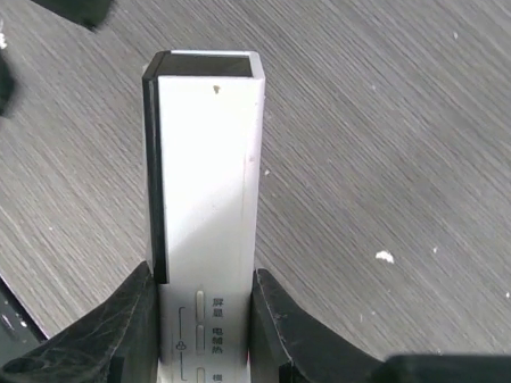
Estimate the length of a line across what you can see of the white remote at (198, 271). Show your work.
Physical size ≈ 2.4 cm
Edge pixels: (154, 271), (253, 271)
Size in pixels = 253 − 154 = 99 px
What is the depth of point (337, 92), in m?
0.286
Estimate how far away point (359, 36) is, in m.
0.285
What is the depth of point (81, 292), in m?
0.309
